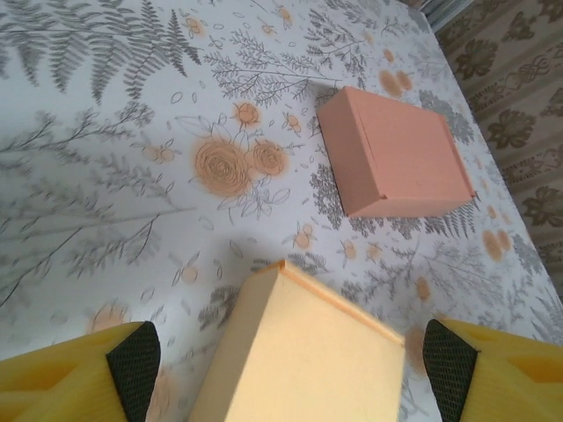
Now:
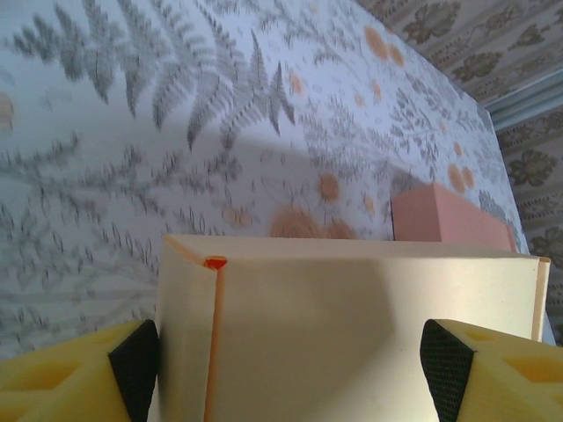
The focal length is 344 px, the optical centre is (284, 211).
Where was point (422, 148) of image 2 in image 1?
[346, 61]
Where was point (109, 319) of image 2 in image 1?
[58, 249]
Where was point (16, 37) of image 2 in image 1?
out of view
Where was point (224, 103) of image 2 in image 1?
[123, 58]
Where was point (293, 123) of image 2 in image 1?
[199, 63]
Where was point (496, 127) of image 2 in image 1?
[435, 28]
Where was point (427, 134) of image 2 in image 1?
[350, 48]
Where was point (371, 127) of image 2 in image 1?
[285, 52]
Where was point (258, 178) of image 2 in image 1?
[172, 118]
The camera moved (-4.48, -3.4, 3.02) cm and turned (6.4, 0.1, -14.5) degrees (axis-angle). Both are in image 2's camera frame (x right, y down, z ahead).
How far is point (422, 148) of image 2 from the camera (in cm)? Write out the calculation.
In image 1: (346, 61)
Lens distortion: small
Without the rotation = (346, 61) rotated by (-6.4, -0.1, 14.5) degrees = (373, 124)
Parallax in x = 373 - 422 = -49 px
Pixels from centre = 373 - 284 = 89 px
Depth = (focal length · move right - pixels from centre · move ahead) / parallax = (344 · (-4.48) - 89 · 3.02) / (-49) = (-1541.12 - 268.78) / (-49) = -1809.9 / (-49) = 36.9 cm
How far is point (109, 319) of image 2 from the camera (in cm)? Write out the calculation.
In image 1: (58, 249)
Lens distortion: small
Without the rotation = (58, 249) rotated by (-6.4, -0.1, 14.5) degrees = (48, 229)
Parallax in y = 229 - 319 = -90 px
Pixels from centre = 229 - 211 = 18 px
Depth = (focal length · move down - pixels from centre · move ahead) / parallax = (344 · (-3.4) - 18 · 3.02) / (-90) = (-1169.6 - 54.36) / (-90) = -1223.96 / (-90) = 13.6 cm
